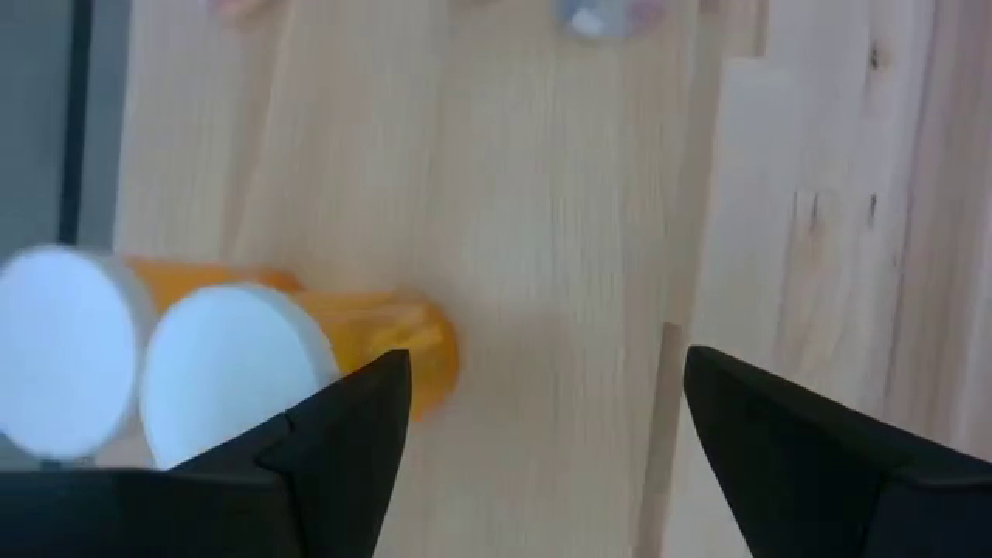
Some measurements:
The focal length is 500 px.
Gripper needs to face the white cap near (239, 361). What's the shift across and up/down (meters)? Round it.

left by 0.06 m, then up by 0.01 m

